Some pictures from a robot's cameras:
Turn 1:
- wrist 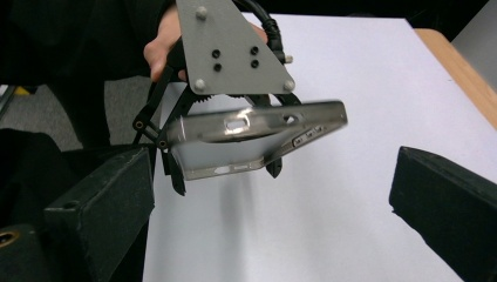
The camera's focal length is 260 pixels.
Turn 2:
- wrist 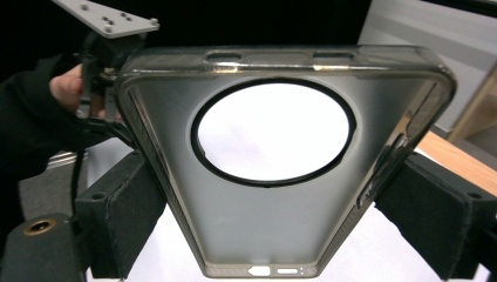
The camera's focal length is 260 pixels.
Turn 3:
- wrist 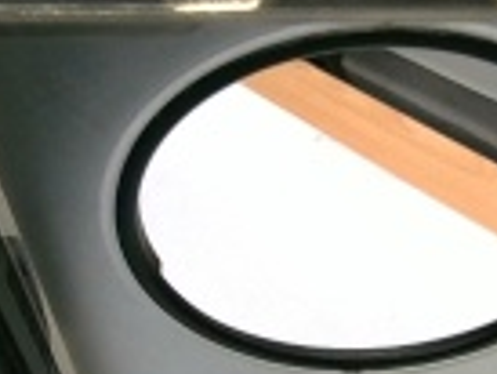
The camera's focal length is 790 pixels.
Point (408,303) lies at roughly 45.2 cm from the camera.
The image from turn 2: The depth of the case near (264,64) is 5.2 cm.
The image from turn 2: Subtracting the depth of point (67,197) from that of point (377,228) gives -79.0 cm.
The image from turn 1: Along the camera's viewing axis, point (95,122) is 50.1 cm out.
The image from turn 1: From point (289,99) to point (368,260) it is 19.2 cm.
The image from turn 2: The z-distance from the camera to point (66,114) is 29.0 cm.
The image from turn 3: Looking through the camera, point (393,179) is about 55.6 cm away.
